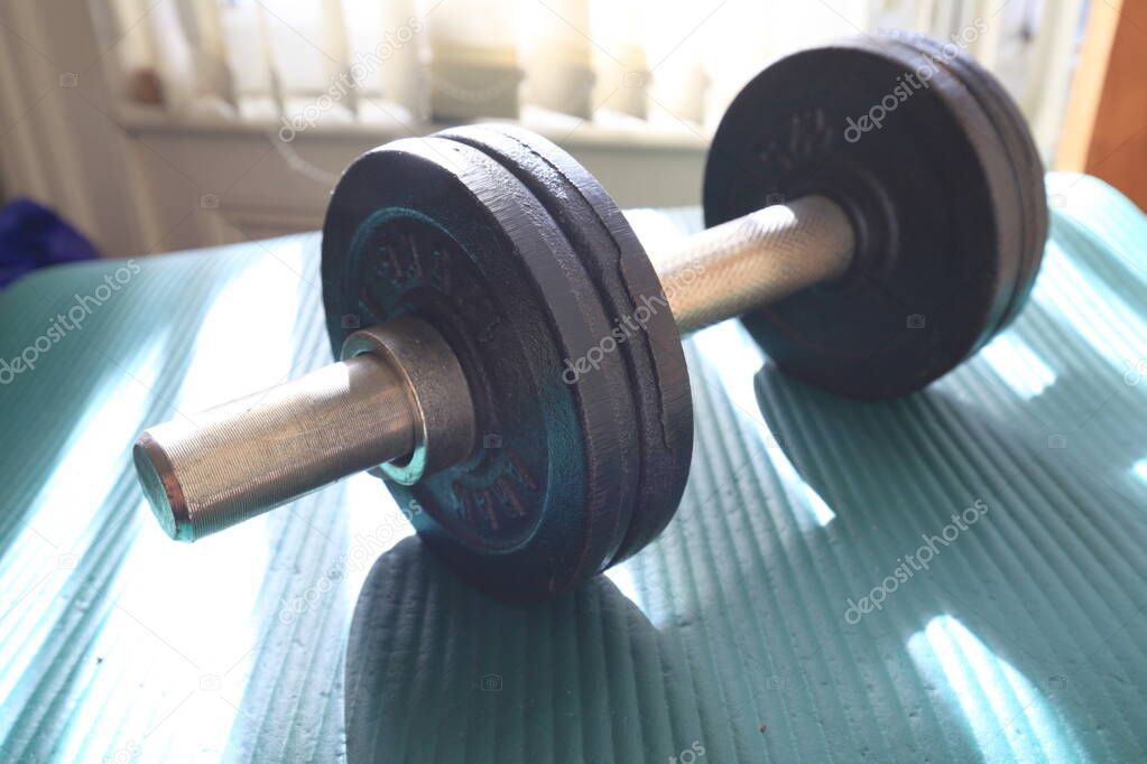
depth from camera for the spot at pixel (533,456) Depth: 46.6 cm.
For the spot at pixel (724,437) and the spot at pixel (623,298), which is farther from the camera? the spot at pixel (724,437)
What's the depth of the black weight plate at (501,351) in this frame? Somewhere near 46.1 cm.
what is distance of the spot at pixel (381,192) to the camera 48.6 cm, roughly.
